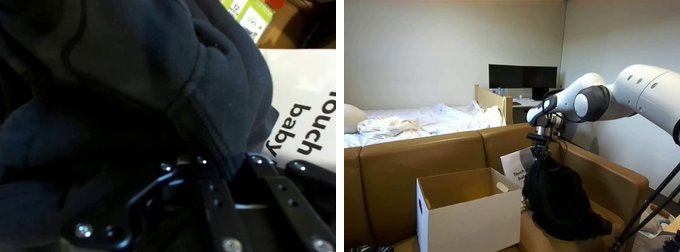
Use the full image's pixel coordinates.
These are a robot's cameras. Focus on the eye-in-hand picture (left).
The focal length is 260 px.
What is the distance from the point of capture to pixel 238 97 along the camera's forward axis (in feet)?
0.431

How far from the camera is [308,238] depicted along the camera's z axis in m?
0.072

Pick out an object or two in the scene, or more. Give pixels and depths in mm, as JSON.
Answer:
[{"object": "jersey", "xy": [127, 73], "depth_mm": 131}]

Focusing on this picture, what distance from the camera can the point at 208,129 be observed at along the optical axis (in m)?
0.126

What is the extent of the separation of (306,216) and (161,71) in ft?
0.275

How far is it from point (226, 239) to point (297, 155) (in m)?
0.240

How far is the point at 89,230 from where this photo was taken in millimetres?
84

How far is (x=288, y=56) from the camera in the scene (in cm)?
34.7

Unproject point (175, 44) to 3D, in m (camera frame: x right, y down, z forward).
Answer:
(0.004, -0.038, 0.120)

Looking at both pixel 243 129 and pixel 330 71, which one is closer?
pixel 243 129

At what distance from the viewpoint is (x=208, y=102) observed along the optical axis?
0.124 meters

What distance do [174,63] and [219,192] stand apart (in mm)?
62

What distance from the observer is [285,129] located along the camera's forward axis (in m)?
0.300

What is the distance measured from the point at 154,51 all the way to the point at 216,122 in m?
0.046

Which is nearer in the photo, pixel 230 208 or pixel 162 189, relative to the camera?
pixel 230 208

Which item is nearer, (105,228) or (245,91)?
(105,228)

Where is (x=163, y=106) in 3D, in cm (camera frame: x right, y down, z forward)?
(-0.2, -1.0, 13.1)

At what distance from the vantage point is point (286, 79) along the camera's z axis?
1.086 feet
